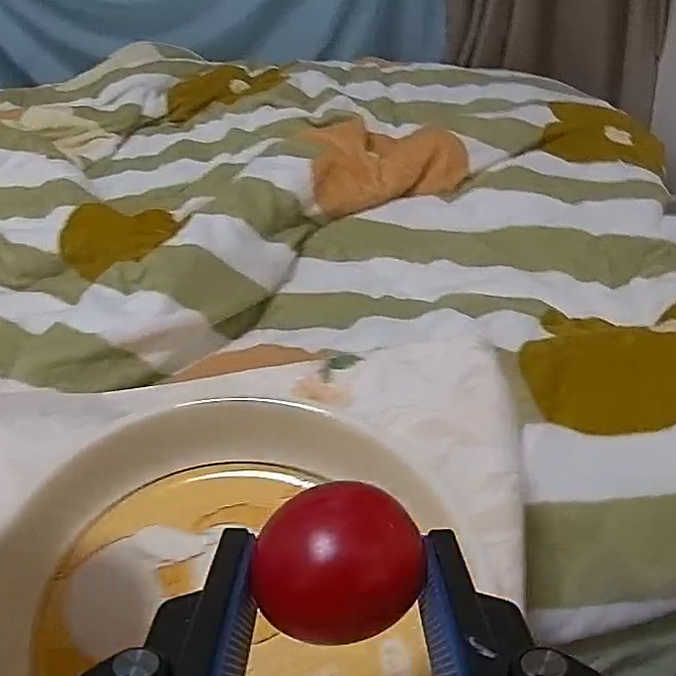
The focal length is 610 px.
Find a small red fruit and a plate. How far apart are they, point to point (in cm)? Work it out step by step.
Small red fruit: at (340, 562), depth: about 10.4 cm
Plate: at (302, 441), depth: about 25.8 cm
Offset across the image: about 1.8 cm
Depth offset = 25.8 - 10.4 = 15.4 cm
Straight-line distance = sqrt(offset across the image^2 + depth offset^2) = sqrt(1.8^2 + 15.4^2) = 15.5 cm
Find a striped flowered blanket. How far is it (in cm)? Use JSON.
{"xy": [164, 212], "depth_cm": 74.4}
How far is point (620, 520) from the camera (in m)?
0.374
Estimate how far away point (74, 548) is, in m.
0.244
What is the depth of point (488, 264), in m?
0.645
